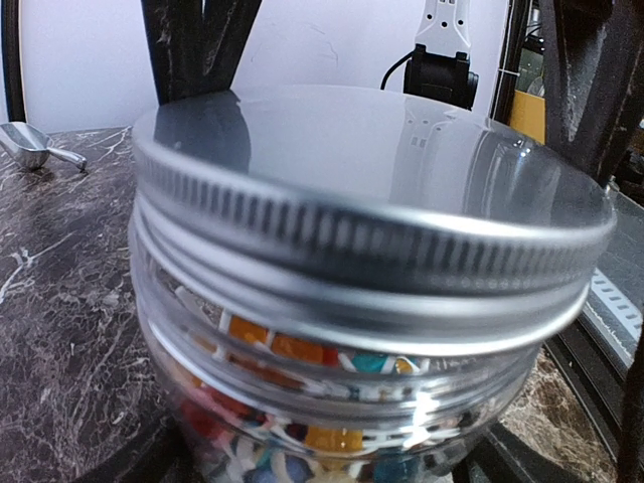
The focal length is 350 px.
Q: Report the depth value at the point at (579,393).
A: About 5.2in.
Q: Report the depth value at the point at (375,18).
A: About 20.4in.
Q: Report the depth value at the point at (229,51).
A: About 3.0in.
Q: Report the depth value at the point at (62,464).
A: About 3.5in.
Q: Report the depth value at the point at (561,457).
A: About 4.1in.
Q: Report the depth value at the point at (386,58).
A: About 22.0in.
